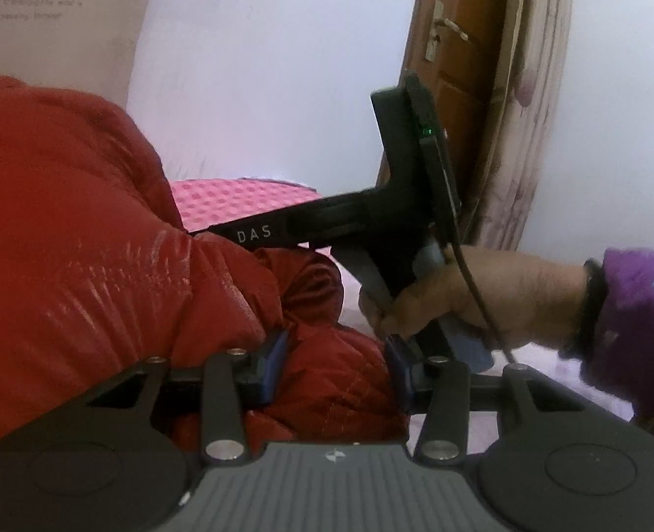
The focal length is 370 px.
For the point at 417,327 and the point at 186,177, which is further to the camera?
the point at 186,177

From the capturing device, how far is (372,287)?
7.75 inches

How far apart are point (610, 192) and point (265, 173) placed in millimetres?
1172

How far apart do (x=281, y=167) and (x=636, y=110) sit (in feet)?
4.04

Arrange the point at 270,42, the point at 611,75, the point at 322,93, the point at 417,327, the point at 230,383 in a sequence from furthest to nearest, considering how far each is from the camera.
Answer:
the point at 611,75
the point at 322,93
the point at 270,42
the point at 417,327
the point at 230,383

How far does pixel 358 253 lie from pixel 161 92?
442mm

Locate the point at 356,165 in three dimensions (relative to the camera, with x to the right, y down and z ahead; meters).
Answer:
(0.064, -0.220, 0.780)

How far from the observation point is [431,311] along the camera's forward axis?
0.18m

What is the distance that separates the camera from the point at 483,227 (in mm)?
1078

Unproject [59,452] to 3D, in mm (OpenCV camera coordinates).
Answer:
(-51, 36, 49)

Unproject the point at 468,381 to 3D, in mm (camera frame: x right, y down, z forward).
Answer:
(37, 31, 89)

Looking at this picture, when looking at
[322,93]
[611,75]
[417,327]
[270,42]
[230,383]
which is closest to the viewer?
[230,383]

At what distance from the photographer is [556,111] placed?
1.03 metres

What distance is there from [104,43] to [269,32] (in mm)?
276

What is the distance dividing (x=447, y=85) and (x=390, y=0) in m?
0.32

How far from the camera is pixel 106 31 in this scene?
334mm

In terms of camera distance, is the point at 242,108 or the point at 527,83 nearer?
the point at 242,108

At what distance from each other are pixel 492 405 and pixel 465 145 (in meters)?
1.10

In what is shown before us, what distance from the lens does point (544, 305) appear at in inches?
7.09

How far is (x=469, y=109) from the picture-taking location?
38.58 inches

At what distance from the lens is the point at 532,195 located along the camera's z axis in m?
1.10

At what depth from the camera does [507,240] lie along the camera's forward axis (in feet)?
3.72

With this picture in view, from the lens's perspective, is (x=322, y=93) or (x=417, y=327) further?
(x=322, y=93)
